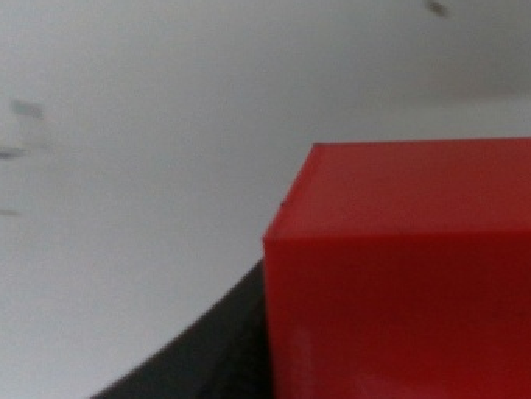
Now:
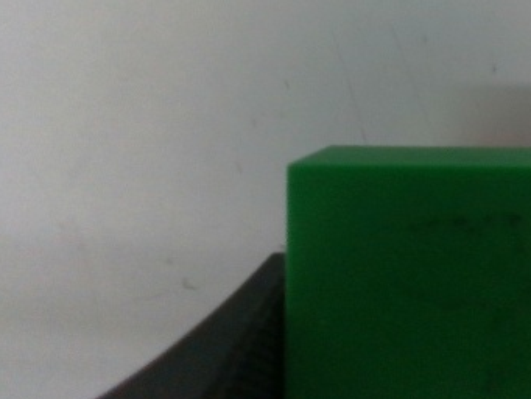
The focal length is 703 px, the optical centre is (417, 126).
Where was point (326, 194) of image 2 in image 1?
moved
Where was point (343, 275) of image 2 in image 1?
moved
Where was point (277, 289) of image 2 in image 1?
on the gripper
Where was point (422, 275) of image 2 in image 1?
moved
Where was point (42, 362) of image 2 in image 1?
out of view
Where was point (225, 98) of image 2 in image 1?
out of view
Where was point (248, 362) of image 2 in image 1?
on the gripper
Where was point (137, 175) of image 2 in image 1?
out of view
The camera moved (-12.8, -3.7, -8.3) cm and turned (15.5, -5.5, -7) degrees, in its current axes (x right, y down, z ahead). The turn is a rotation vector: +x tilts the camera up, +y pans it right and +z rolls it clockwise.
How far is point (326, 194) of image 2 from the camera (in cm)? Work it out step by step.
Same point in image 1: it moved, so can't triangulate
Depth: about 9.9 cm
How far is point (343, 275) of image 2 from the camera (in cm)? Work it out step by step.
Same point in image 1: it moved, so can't triangulate
Depth: about 9.9 cm
